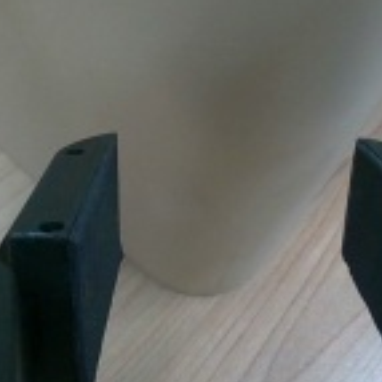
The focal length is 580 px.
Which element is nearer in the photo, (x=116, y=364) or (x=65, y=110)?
(x=65, y=110)

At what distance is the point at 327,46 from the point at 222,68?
17 millimetres

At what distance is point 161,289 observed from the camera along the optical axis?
0.185 metres

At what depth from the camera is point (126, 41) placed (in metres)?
0.103

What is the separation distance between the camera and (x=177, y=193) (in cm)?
12.5

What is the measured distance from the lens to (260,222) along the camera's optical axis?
0.468 ft

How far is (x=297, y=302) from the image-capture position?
18.9 centimetres

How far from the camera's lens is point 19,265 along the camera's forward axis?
7.5 centimetres

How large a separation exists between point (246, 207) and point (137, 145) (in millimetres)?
33

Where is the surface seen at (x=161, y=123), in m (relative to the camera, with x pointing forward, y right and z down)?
(0.107, -0.005, -0.012)

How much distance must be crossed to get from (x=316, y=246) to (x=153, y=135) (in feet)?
0.363

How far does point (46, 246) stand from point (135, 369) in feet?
0.354

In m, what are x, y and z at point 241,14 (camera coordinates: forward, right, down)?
(0.083, 0.007, -0.025)

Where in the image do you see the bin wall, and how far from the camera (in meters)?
[177, 17], 0.090 meters

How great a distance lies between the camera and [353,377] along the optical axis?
17.9cm

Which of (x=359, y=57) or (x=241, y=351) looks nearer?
(x=359, y=57)

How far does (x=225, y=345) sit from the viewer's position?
17.9 cm

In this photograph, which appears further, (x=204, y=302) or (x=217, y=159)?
(x=204, y=302)
